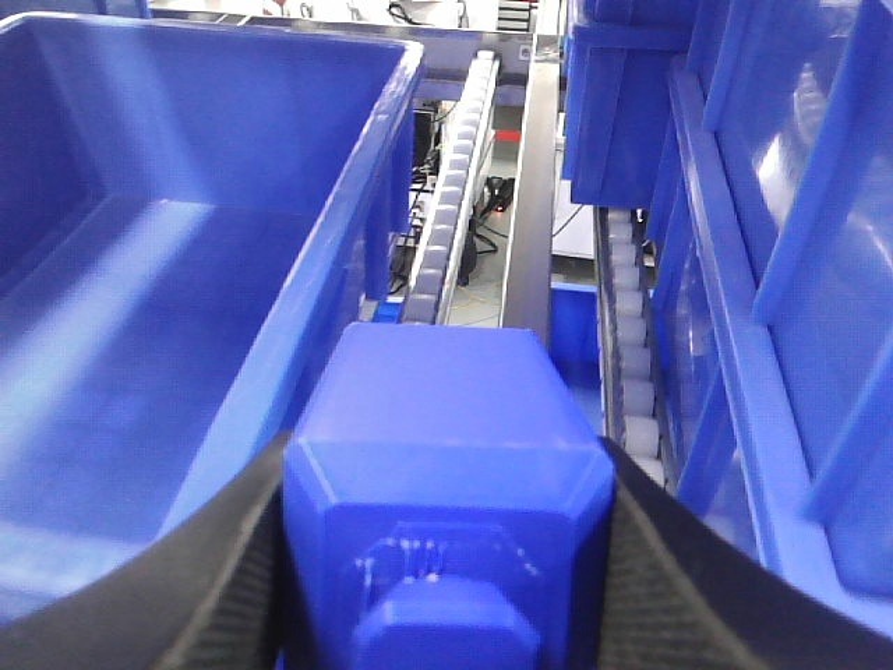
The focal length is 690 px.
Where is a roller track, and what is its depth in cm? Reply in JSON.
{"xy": [454, 210], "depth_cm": 69.4}
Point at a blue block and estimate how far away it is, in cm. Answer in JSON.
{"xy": [440, 405], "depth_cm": 10.9}
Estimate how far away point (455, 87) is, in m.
1.05
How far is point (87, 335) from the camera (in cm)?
52.3
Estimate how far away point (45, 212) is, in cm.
61.4
